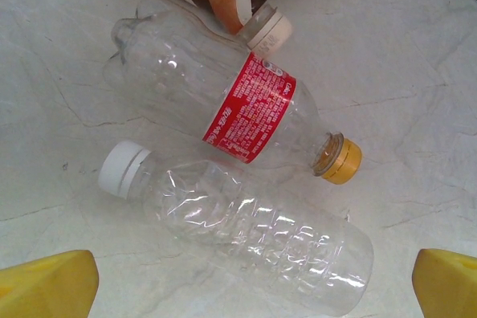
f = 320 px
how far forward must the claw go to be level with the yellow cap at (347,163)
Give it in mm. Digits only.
102
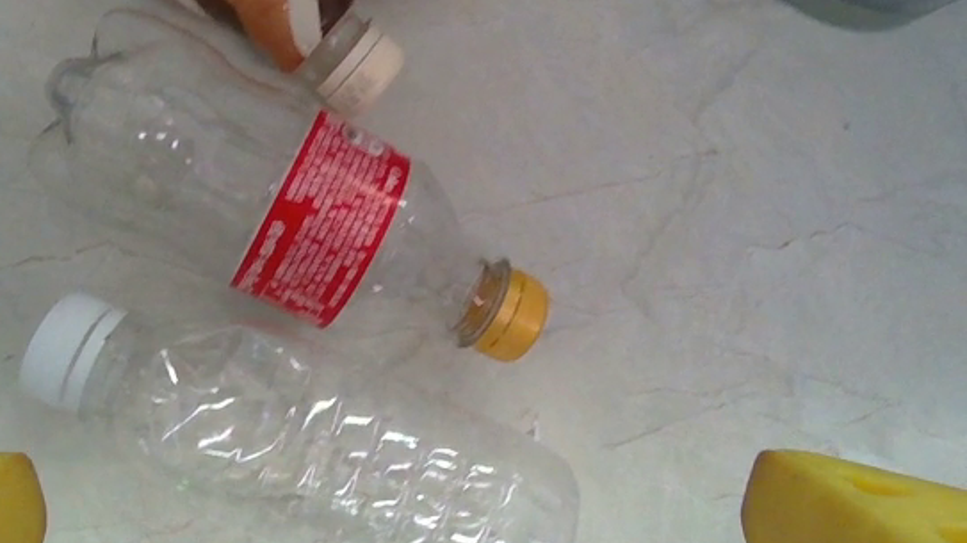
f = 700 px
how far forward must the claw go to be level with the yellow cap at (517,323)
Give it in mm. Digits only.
114
